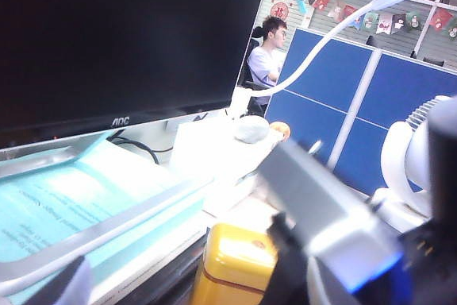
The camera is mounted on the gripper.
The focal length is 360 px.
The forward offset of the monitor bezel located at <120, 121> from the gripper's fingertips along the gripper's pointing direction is 0.236 m.
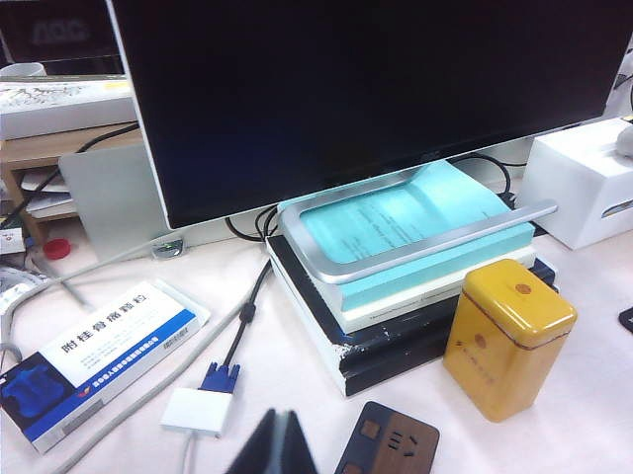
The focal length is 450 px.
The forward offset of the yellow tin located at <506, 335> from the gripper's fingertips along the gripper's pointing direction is 0.224 m.
